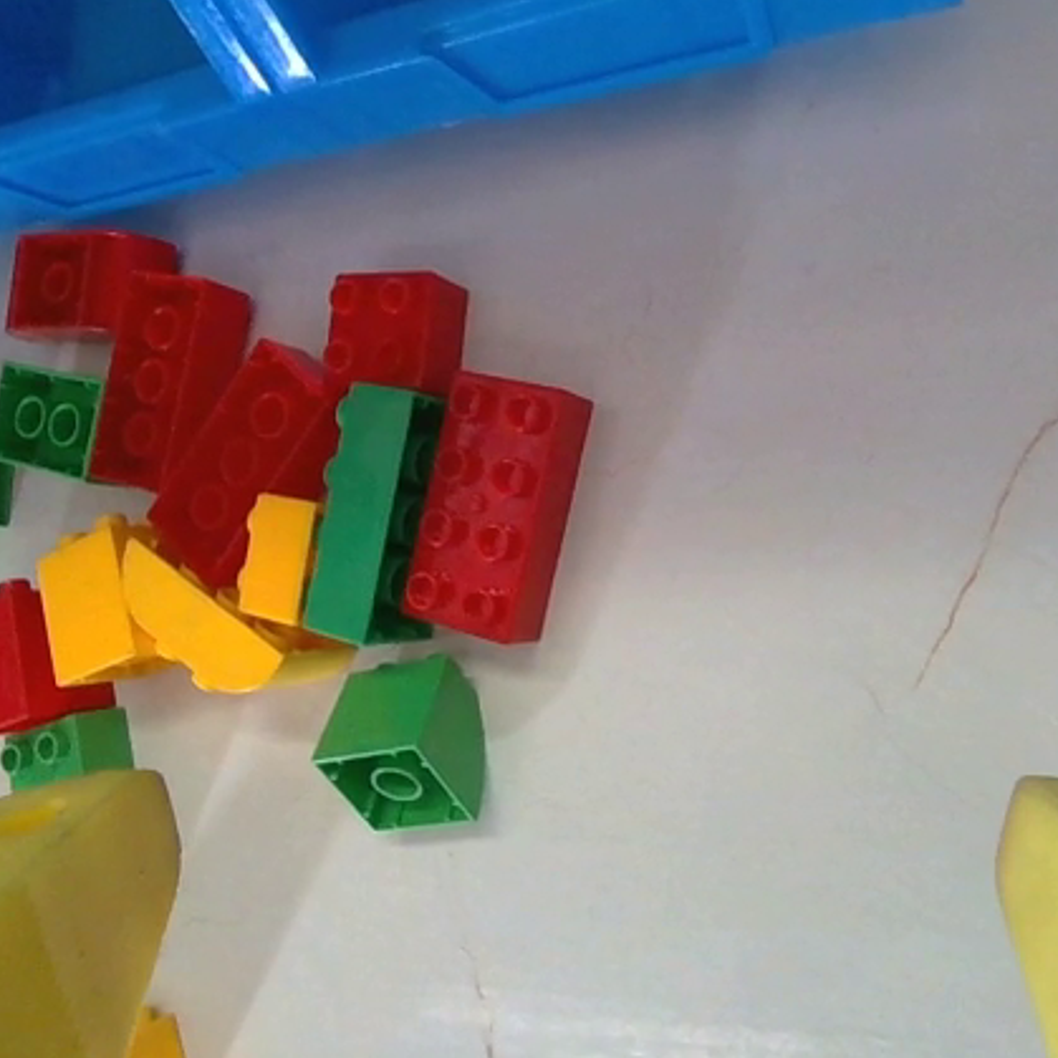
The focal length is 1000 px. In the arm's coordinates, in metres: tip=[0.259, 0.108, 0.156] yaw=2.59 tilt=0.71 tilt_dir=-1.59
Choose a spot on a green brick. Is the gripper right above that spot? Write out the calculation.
Green brick: at (405, 741)
Where the gripper would land: (837, 691)
Gap right in the picture ≈ -0.095 m
Gap up in the picture ≈ -0.013 m
Picture right, in the arm's axes = (cos(yaw), sin(yaw)) = (cos(2.59), sin(2.59)) = (-0.852, 0.524)
Picture up, in the arm's axes = (-sin(yaw), cos(yaw)) = (-0.524, -0.852)
Move = gap right × picture right + gap up × picture up = -0.095 × (-0.852, 0.524) + (-0.013) × (-0.524, -0.852) = (0.088, -0.039) m
New position = tip + move = (0.259, 0.108) + (0.088, -0.039) = (0.347, 0.069) m
Length of the move = √(0.088² + (-0.039)²) = 0.096 m
Lined up (within 0.02 m)? 0.096 ≥ 0.02, so no
